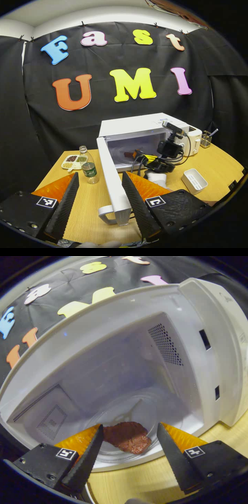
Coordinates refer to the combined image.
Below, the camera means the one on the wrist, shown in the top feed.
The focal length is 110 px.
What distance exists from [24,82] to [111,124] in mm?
814

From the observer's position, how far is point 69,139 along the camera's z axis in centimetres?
73.9

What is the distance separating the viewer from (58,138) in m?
0.73

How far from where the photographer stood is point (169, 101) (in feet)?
2.79

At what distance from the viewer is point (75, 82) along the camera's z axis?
2.258 feet

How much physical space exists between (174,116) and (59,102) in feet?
3.04

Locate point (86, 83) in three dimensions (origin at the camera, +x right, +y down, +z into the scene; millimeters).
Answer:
(-255, -335, 709)

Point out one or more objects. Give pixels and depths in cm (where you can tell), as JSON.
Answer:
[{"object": "utensil holder", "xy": [206, 139]}, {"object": "white divided plate", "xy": [72, 160], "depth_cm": 56.8}, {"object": "small white box", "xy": [194, 180]}, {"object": "water bottle", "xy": [90, 168]}, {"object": "white microwave", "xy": [138, 129], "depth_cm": 44.4}]

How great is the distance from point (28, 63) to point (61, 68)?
347mm

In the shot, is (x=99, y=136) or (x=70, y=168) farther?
(x=70, y=168)

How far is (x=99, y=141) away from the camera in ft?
1.19

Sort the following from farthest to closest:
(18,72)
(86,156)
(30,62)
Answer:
1. (30,62)
2. (18,72)
3. (86,156)

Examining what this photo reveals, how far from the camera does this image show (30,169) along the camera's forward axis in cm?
54.3

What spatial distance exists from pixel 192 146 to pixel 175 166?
151 mm

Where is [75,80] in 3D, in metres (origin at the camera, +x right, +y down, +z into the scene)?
(-0.337, -0.360, 0.685)

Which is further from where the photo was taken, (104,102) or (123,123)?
(104,102)

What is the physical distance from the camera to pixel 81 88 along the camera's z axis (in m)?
0.71

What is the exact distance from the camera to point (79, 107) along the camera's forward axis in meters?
0.73
